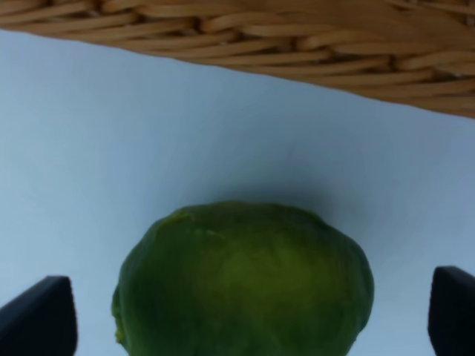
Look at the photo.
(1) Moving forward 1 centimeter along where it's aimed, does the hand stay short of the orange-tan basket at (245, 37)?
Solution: Yes
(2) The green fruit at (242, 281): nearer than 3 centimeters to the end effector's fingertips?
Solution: Yes
